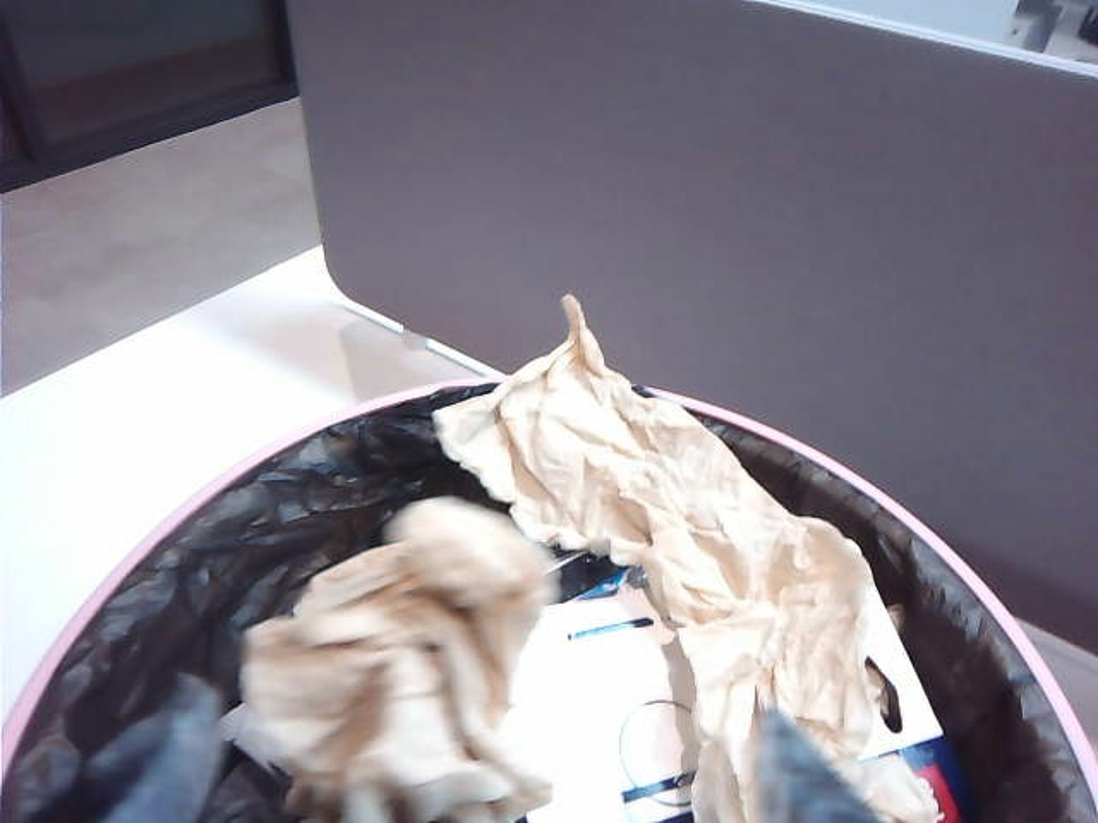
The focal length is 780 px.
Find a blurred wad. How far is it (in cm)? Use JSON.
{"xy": [404, 662], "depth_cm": 15.6}
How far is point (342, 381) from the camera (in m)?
0.69
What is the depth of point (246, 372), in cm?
69.0
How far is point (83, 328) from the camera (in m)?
1.87
